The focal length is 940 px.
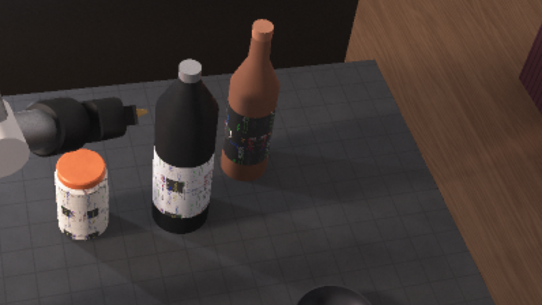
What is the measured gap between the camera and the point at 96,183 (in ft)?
4.409

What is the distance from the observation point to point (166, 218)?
1.435m

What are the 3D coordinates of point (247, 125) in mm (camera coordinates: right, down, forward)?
(-36, -41, 1446)

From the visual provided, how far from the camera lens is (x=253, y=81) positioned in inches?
54.84

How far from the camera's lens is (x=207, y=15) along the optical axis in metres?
1.784

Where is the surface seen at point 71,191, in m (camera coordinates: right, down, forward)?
(-0.282, 0.055, 1.343)

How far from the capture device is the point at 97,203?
1.374 m

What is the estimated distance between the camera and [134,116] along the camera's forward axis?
3.481 feet

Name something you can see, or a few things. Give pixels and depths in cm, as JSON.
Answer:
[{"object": "jar", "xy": [82, 194], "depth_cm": 134.4}, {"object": "bottle", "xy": [184, 151], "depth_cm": 131.7}]

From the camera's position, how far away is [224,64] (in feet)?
6.210

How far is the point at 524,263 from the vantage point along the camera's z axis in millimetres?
2360
